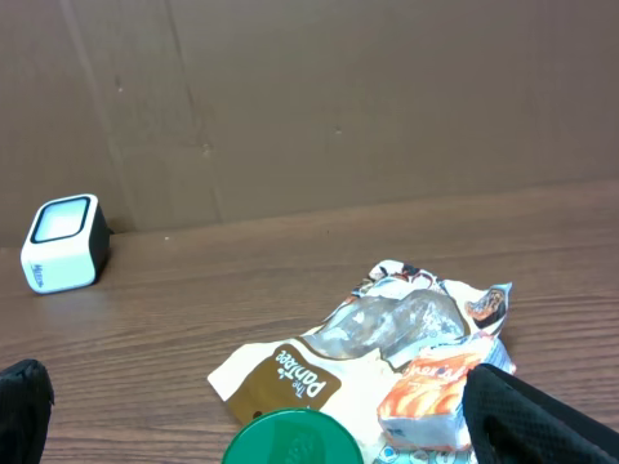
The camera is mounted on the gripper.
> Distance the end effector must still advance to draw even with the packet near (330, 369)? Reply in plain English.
Around 15.6 cm forward.
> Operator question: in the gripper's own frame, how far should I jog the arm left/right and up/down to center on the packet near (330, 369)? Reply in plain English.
You'd move 4.5 cm to the right and 14.1 cm down.
